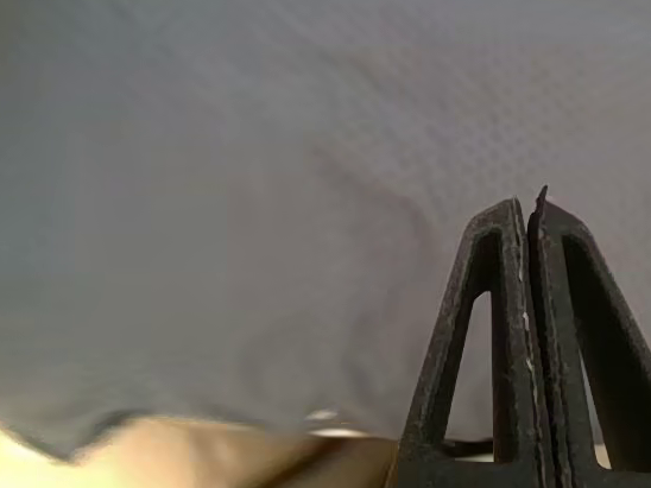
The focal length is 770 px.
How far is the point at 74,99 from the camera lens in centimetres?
35.2

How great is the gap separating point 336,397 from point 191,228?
11.3 cm

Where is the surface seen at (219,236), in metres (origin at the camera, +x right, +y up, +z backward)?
(-0.045, 0.003, -0.354)

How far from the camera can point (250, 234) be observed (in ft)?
1.166

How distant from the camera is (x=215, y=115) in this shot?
1.152 ft

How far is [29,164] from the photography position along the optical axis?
0.352 meters

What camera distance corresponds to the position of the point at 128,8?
35.5 cm

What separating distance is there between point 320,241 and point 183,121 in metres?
0.078

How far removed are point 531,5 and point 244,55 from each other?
0.475ft

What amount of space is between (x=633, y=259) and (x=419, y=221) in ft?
0.377

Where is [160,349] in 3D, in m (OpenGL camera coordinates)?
(-0.073, -0.049, -0.372)

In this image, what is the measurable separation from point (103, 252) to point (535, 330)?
28.4cm

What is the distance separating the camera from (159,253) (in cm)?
35.4

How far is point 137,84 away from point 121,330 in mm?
109

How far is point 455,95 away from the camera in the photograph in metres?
0.366

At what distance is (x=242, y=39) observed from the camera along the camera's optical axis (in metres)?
0.355

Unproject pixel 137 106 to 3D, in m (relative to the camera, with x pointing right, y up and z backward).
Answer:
(-0.079, 0.059, -0.350)

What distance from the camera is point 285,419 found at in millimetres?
405
